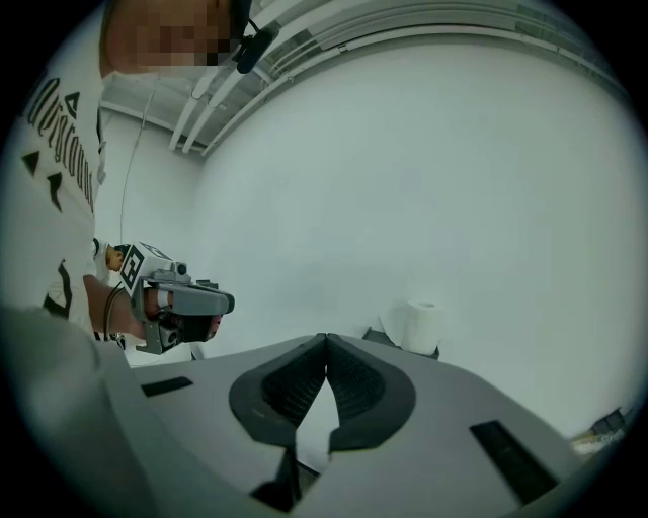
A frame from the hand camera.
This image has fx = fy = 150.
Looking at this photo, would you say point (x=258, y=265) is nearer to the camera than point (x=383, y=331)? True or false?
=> False
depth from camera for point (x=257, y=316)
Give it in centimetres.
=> Point (x=257, y=316) sits about 63.7 centimeters away.
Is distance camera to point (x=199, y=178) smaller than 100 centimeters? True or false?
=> False
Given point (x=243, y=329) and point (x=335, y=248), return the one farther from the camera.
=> It would be point (x=243, y=329).
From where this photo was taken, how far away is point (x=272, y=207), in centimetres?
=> Depth: 63.9 centimeters.
